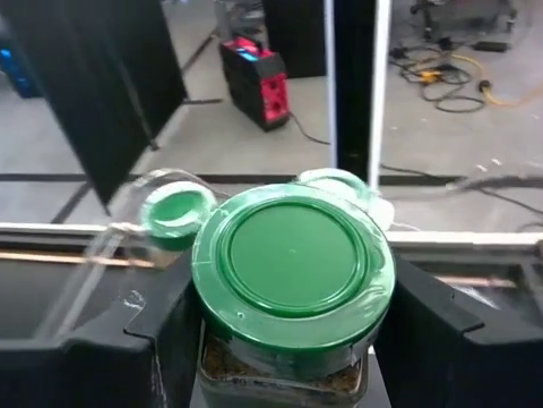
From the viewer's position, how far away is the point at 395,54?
2.536 metres

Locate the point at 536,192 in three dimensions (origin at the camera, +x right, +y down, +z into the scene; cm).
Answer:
(103.3, -4.7, 147.7)

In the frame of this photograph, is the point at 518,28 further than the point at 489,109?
Yes

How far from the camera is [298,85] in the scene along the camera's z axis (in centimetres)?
239.8

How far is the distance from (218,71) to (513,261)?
2.768 meters

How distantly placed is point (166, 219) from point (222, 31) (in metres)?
2.927

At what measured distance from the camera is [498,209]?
144.4cm

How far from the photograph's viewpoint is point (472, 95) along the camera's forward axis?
2.041 m

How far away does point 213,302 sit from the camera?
78 millimetres

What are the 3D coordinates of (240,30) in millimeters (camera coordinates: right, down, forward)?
(-241, -1334, 2801)

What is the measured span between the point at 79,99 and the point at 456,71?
82.47 inches

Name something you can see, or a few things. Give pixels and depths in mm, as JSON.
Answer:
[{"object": "green-lidded spice jar", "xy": [292, 272], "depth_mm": 82}]

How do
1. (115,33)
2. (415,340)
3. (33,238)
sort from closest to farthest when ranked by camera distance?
(415,340), (33,238), (115,33)

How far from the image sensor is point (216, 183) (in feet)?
5.831

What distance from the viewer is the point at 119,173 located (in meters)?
1.756

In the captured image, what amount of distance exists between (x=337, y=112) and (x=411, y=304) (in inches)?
46.11

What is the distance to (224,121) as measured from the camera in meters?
2.204

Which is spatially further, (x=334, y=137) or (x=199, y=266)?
(x=334, y=137)
